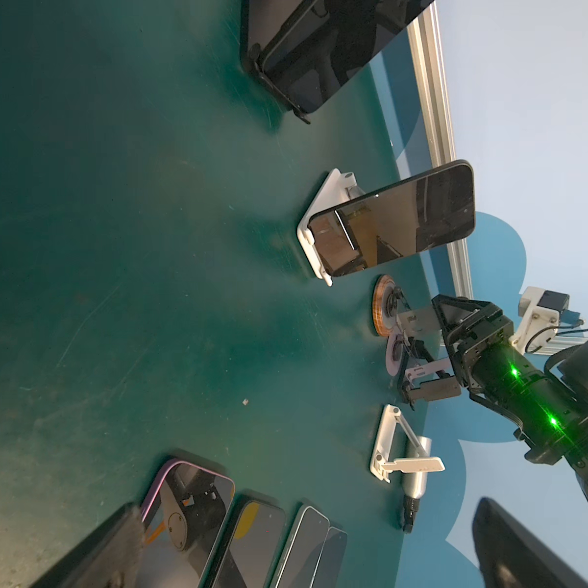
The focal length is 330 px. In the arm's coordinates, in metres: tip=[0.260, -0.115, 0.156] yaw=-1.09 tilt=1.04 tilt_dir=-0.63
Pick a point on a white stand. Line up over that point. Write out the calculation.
White stand: at (339, 188)
Spot straight below the gripper: (72, 420)
Error right in the picture ≈ 0.265 m
Error up in the picture ≈ 0.174 m
Picture right, in the arm's axes = (cos(yaw), sin(yaw)) = (cos(-1.09), sin(-1.09)) = (0.462, -0.887)
Picture up, in the arm's axes = (-sin(yaw), cos(yaw)) = (0.887, 0.462)
Move = error right * picture right + error up * picture up = 0.265 * (0.462, -0.887) + 0.174 * (0.887, 0.462) = (0.277, -0.155) m
Goal = tip + move = (0.260, -0.115) + (0.277, -0.155) = (0.537, -0.270) m
Distance to move = sqrt(0.277^2 + (-0.155)^2) = 0.317 m
Already lined up (within 0.02 m)? 0.317 >= 0.02, so no
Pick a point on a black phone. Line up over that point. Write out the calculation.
Black phone: at (255, 533)
Spot straight below the gripper: (72, 420)
Error right in the picture ≈ 0.133 m
Error up in the picture ≈ -0.134 m
Picture right, in the arm's axes = (cos(yaw), sin(yaw)) = (cos(-1.09), sin(-1.09)) = (0.462, -0.887)
Picture up, in the arm's axes = (-sin(yaw), cos(yaw)) = (0.887, 0.462)
Move = error right * picture right + error up * picture up = 0.133 * (0.462, -0.887) + (-0.134) * (0.887, 0.462) = (-0.057, -0.180) m
Goal = tip + move = (0.260, -0.115) + (-0.057, -0.180) = (0.203, -0.295) m
Distance to move = sqrt((-0.057)^2 + (-0.180)^2) = 0.189 m
Already lined up (within 0.02 m)? 0.189 >= 0.02, so no
